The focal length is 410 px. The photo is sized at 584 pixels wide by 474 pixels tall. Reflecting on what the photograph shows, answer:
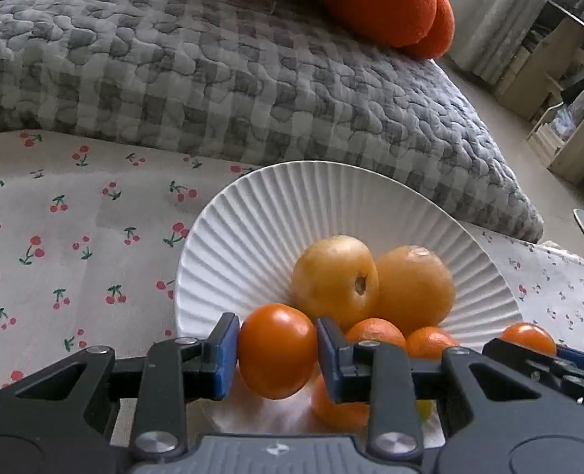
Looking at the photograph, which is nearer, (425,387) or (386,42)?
(425,387)

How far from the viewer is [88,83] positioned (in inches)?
9.07

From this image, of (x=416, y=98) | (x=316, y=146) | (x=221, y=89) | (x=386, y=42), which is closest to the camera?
(x=221, y=89)

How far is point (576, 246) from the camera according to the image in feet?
4.267

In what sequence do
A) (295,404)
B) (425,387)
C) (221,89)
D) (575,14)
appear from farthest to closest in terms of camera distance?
(575,14) → (221,89) → (295,404) → (425,387)

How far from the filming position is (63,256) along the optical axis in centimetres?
19.7

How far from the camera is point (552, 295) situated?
0.357 metres

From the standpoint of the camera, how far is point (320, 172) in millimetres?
253

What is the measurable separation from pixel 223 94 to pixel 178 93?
0.031 meters

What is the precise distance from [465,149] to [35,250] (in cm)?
34.7

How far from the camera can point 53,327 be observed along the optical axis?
6.76 inches

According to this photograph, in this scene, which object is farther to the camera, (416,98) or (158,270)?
(416,98)

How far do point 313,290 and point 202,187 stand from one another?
10.7 centimetres

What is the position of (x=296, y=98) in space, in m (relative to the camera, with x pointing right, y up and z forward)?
(0.004, 0.101, 0.283)

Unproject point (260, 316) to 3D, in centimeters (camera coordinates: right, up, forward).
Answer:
(-1.1, -2.9, 14.3)

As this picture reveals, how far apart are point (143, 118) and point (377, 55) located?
0.239 meters

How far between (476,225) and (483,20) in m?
2.050

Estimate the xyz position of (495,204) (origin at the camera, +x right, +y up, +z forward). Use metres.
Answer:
(0.198, 0.031, 0.358)

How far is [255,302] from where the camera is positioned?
0.653ft

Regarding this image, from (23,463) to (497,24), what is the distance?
244.0 centimetres

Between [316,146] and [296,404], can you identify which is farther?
[316,146]

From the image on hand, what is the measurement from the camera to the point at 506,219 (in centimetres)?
37.0

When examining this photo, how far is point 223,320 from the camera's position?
13.7cm
